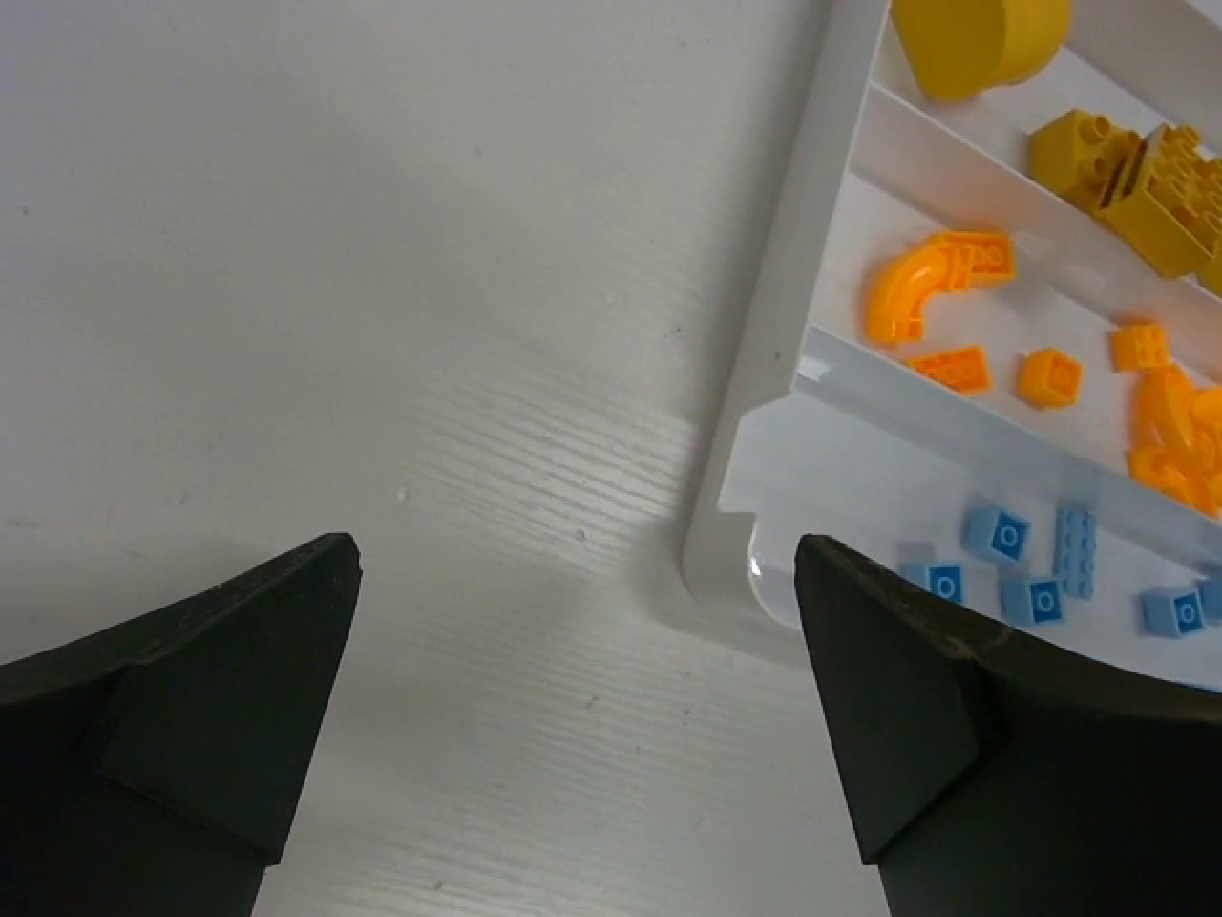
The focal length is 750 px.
The white tray at pixel (837, 444) would linger in the frame longest under a pan in which direction, right or left?
A. left B. right
B.
Which direction of camera yaw, left or right, would take the small orange brick at pixel (1051, 377) farther from the middle of the image?
A. left B. right
A.
